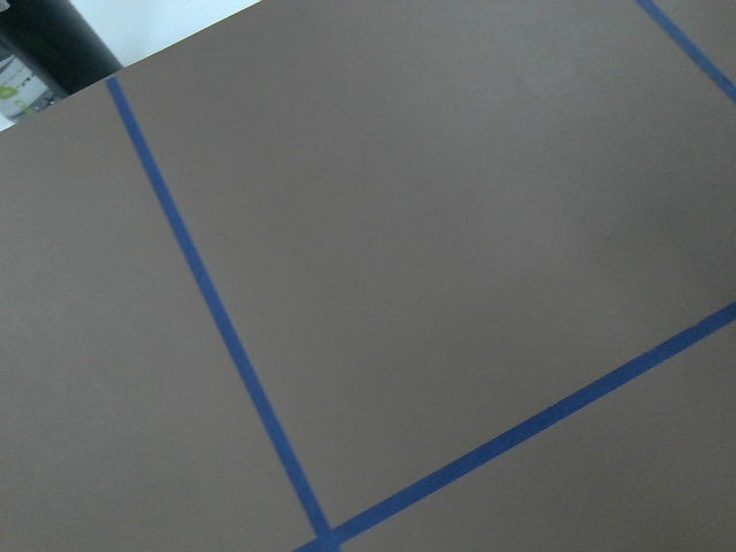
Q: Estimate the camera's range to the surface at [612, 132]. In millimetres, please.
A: 381mm.
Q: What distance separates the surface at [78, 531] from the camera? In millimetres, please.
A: Looks like 343mm.
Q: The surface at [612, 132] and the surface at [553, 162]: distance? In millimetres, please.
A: The distance is about 48mm.
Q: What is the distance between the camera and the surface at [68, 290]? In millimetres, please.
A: Maybe 390mm.
